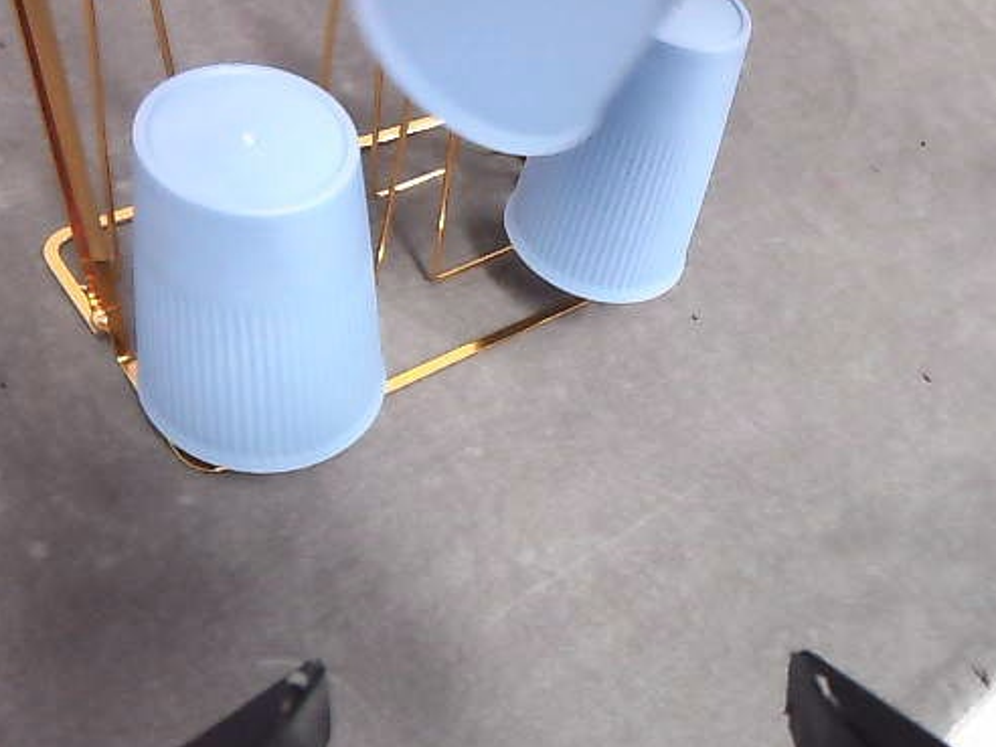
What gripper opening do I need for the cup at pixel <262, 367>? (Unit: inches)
Somewhere near 2.6 in.
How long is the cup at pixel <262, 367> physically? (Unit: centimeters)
12.5 cm, roughly.
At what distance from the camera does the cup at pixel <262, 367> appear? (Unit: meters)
0.271 m from the camera.
